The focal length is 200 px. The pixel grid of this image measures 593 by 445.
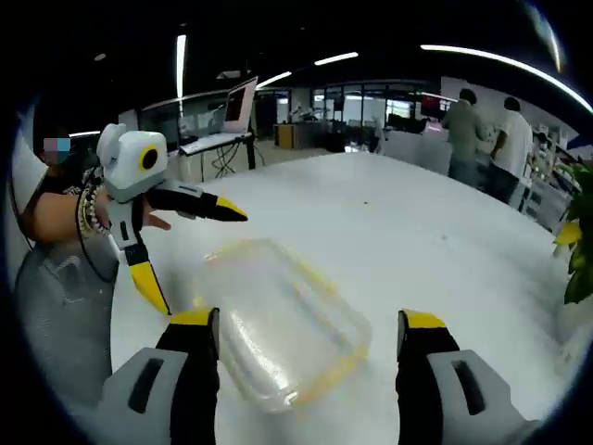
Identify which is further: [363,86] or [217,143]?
[363,86]

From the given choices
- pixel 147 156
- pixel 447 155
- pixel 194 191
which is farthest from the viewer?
pixel 447 155

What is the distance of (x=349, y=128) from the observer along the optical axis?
486.6 centimetres

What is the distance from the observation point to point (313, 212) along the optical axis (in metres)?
0.432

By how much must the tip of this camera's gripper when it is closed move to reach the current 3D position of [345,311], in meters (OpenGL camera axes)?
(0.038, -0.048, -0.089)

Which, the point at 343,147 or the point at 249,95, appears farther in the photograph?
the point at 343,147

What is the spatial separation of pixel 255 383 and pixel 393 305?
0.186 m

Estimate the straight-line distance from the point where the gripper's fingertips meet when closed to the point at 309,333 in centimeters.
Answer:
9.3

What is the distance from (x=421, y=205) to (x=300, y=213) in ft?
1.077

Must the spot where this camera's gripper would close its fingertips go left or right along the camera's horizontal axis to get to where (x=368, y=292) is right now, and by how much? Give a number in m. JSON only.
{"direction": "right", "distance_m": 0.074}

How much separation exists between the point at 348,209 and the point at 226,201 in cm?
29.0

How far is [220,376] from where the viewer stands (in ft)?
0.468

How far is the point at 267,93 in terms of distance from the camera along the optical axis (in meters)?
4.994

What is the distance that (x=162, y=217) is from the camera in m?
0.443

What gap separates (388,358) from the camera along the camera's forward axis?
158 mm

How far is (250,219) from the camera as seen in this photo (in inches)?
16.39

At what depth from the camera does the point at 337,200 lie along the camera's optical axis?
485mm

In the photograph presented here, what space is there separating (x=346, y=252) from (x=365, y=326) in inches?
5.42

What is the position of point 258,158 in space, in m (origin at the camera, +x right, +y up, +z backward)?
(-1.015, 1.513, -4.181)

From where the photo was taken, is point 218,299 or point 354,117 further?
point 354,117

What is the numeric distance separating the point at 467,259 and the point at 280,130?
18.441 ft

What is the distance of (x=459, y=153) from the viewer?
154.2 cm

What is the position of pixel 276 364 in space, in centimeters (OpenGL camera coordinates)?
(-2.8, -14.1, -16.1)

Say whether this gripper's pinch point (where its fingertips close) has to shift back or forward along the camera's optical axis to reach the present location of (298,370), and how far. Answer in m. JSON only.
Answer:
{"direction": "forward", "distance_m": 0.028}

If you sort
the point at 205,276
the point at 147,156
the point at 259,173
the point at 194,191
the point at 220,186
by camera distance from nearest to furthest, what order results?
1. the point at 147,156
2. the point at 194,191
3. the point at 205,276
4. the point at 220,186
5. the point at 259,173

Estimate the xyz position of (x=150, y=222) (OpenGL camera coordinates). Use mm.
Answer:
(-209, 4, -208)

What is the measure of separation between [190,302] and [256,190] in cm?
39.8
